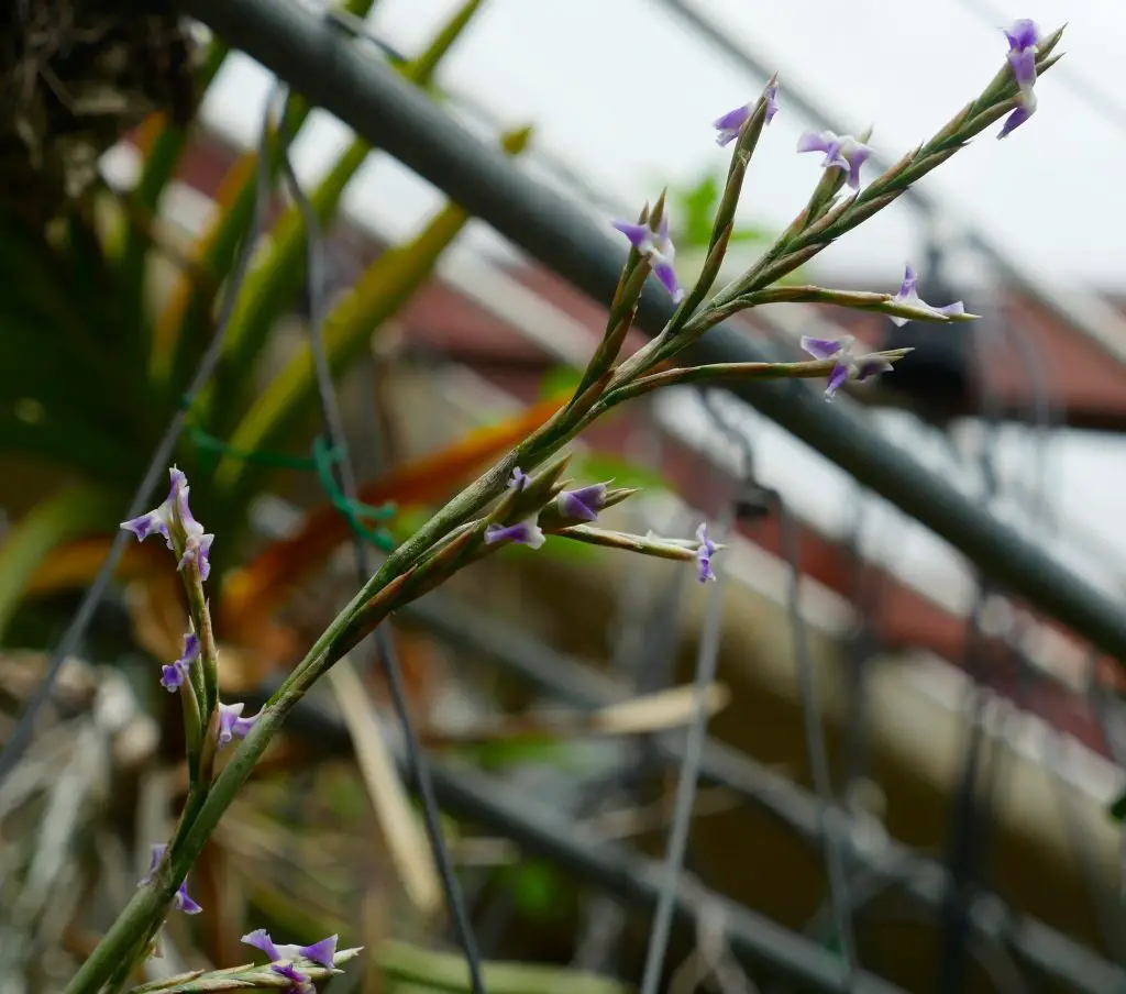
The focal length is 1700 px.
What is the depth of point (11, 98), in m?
0.520
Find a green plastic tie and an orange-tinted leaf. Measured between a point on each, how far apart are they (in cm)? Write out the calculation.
Green plastic tie: at (323, 476), depth: about 47.7 cm
Orange-tinted leaf: at (332, 528), depth: about 69.5 cm
Gap across the image: about 3.3 cm
Depth gap = 69.5 - 47.7 = 21.8 cm
Total distance = sqrt(gap across the image^2 + depth gap^2) = sqrt(3.3^2 + 21.8^2) = 22.0 cm
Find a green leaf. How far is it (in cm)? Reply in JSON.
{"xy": [343, 338], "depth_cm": 69.9}
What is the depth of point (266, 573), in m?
0.706
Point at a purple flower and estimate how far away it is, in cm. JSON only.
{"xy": [1022, 72], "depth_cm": 30.3}
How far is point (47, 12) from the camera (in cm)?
52.0
